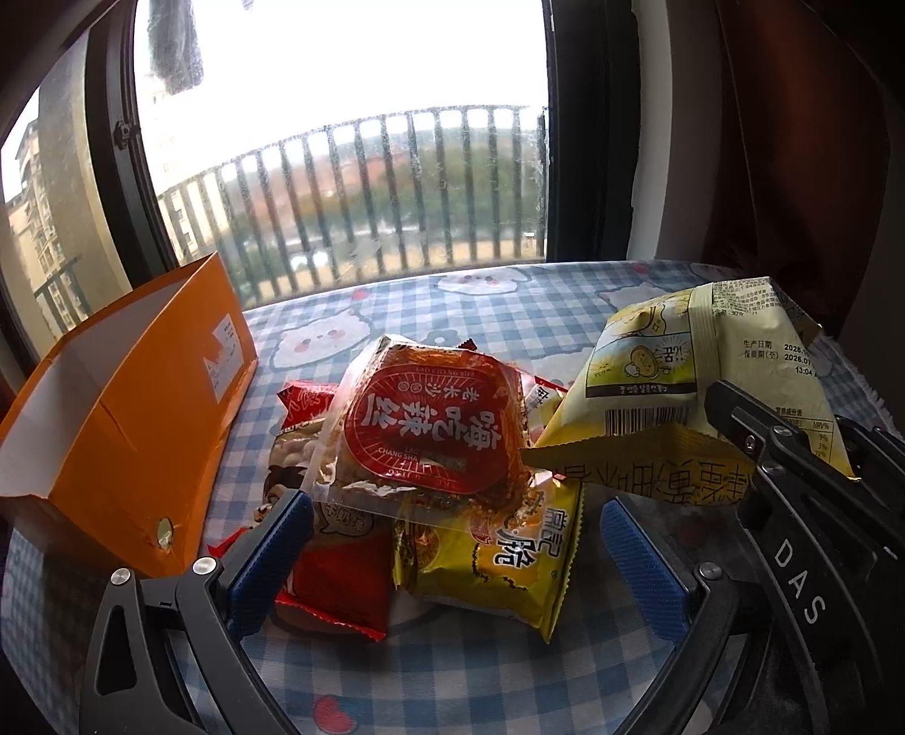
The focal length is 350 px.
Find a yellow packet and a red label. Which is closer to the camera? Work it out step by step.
Yellow packet: at (501, 565), depth ≈ 12.2 cm
Red label: at (422, 424), depth ≈ 15.2 cm
Compare the depths: 12.2 < 15.2
Closer: yellow packet
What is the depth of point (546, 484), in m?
0.148
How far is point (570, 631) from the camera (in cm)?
12.2
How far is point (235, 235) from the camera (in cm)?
46.1
